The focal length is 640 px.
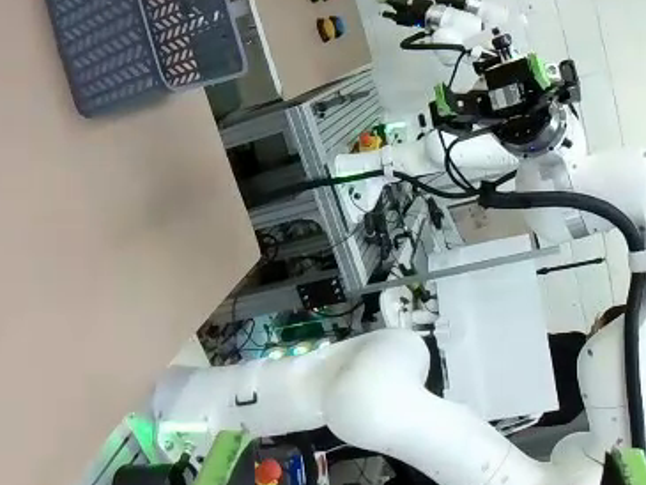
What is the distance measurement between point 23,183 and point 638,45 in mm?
2931

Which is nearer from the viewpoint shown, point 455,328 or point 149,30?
point 149,30

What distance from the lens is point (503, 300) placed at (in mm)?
1925

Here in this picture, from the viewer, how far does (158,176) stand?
843 millimetres

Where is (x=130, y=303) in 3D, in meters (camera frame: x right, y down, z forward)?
(-0.228, 0.069, 0.732)

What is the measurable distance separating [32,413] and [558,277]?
9.484 ft

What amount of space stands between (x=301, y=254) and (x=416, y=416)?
1.47 m

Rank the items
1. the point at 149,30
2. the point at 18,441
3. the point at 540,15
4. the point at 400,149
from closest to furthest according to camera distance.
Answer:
the point at 18,441 < the point at 149,30 < the point at 400,149 < the point at 540,15

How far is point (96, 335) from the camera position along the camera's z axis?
0.67 m

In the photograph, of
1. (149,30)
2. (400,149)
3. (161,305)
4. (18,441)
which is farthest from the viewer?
(400,149)

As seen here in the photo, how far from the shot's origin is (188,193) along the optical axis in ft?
2.98

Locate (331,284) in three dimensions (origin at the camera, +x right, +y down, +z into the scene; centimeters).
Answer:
(2.9, 13.9, 216.3)

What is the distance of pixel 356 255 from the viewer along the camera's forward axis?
1999mm

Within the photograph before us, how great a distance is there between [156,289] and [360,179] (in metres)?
1.18

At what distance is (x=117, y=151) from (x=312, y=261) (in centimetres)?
149.0

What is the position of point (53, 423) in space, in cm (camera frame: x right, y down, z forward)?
(-26.8, 17.1, 57.6)

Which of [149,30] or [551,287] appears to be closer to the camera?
[149,30]

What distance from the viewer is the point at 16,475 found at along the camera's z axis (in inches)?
20.17

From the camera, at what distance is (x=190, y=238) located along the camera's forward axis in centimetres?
88.7

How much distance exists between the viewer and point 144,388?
2.357 feet

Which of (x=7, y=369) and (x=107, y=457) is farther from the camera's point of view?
(x=107, y=457)

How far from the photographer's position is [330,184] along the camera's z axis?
1910 millimetres

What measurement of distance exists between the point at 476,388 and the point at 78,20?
1.67 m
